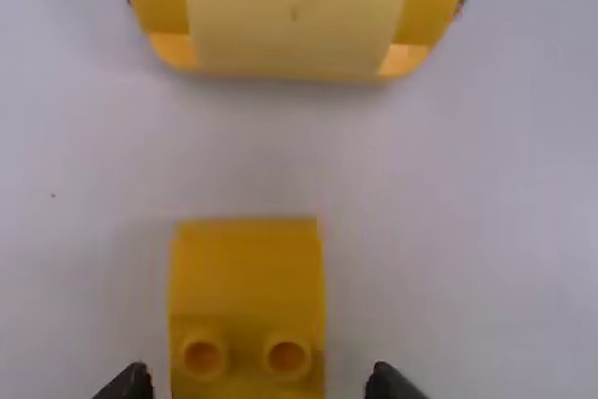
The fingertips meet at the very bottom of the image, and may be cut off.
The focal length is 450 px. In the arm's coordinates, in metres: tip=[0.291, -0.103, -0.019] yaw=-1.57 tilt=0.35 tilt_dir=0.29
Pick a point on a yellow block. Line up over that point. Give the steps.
Yellow block: pixel (246, 281)
Where the gripper would land: (255, 388)
Gap right in the image ≈ -0.001 m
Gap up in the image ≈ 0.025 m
Image right, in the arm's axes = (cos(yaw), sin(yaw)) = (cos(-1.57), sin(-1.57)) = (0.001, -1.000)
Image up, in the arm's axes = (-sin(yaw), cos(yaw)) = (1.000, 0.001)
Move = gap right × image right + gap up × image up = -0.001 × (0.001, -1.000) + 0.025 × (1.000, 0.001) = (0.025, 0.001) m
Goal = tip + move = (0.291, -0.103) + (0.025, 0.001) = (0.316, -0.102) m
Length of the move = √(0.025² + 0.001²) = 0.025 m
Lined up before the move (within 0.02 m)? 0.025 ≥ 0.02, so no
